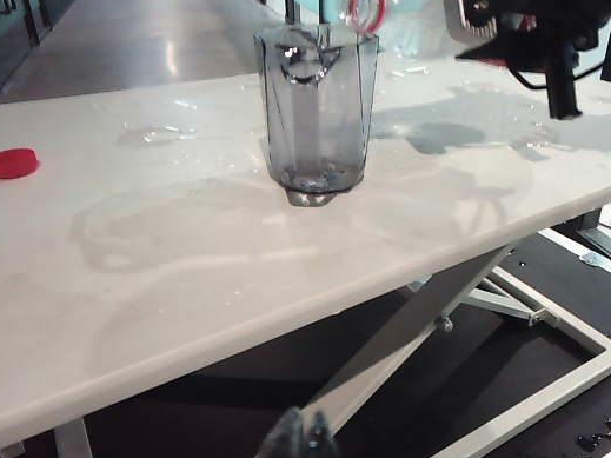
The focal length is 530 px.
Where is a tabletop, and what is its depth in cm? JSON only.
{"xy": [159, 134], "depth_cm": 47.7}
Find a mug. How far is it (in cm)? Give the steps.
Location: (316, 111)
Endpoints: (317, 25), (317, 205)
Size in the image = 205 - 25 = 180 px
Real size ≈ 12.1 cm
Distance = focal length · real size / size in the image = 530 · 12.1 / 180 = 35.6 cm
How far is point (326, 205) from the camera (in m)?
0.363
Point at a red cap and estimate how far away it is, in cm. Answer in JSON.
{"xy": [12, 164], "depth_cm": 39.3}
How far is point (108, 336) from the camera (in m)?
0.248
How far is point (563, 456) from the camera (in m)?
0.536
